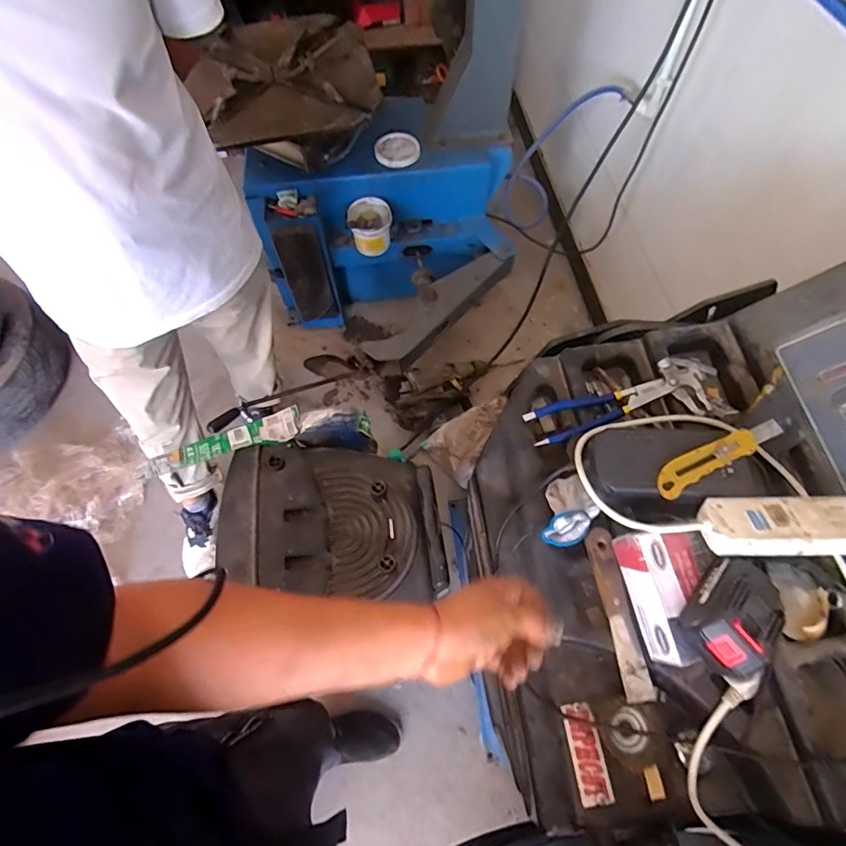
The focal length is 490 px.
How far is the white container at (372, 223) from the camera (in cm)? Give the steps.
Edge pixels: (370, 196), (370, 257)
Real size parallel to the image plane ≈ 18.0 cm
Size in pixels = 257 − 196 = 61 px
Distance from the camera = focal length × real size ÷ size in pixels = 490 × 18.0 ÷ 61 = 144.6 cm
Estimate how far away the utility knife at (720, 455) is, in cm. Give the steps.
Edge pixels: (658, 490), (775, 421)
Real size parallel to the image plane ≈ 15.6 cm
Size in pixels = √((775 − 658)² + (490 − 421)²) = 136 px
Distance from the camera = focal length × real size ÷ size in pixels = 490 × 15.6 ÷ 136 = 56.2 cm
